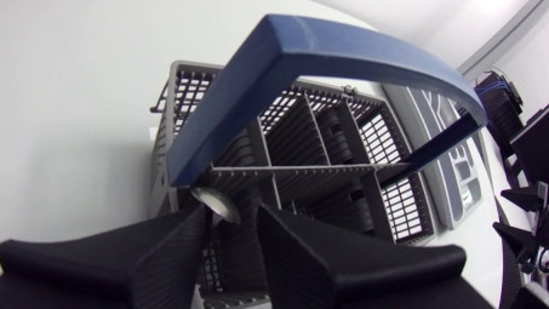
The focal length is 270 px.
**Question:** Need to know the nearer one: the handle at (341, 46) or the spot at (394, 137).
A. the handle at (341, 46)
B. the spot at (394, 137)
**Answer:** A

**Question:** what depth is the spot at (190, 19) at
A. 35.8 centimeters
B. 22.8 centimeters
C. 56.2 centimeters
D. 14.5 centimeters
**Answer:** A

**Question:** ok so the spot at (445, 138) and the spot at (302, 235), which one is further away from the camera in this shot
A. the spot at (302, 235)
B. the spot at (445, 138)
**Answer:** B

